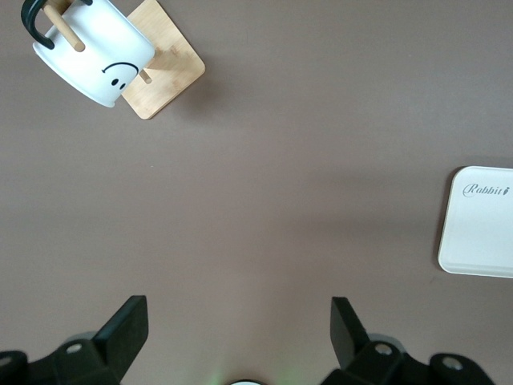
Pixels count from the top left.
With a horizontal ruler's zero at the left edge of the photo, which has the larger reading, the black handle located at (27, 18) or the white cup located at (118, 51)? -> the white cup
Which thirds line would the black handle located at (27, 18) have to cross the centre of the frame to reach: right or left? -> right
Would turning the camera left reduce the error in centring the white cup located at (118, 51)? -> yes
